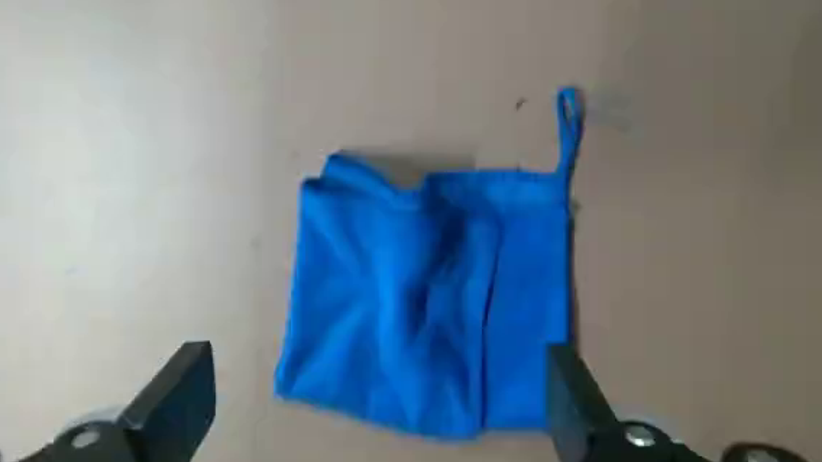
Q1. What distance is the small bright blue dishcloth from the robot's fingertips?
A) 14 centimetres
B) 9 centimetres
A1. A

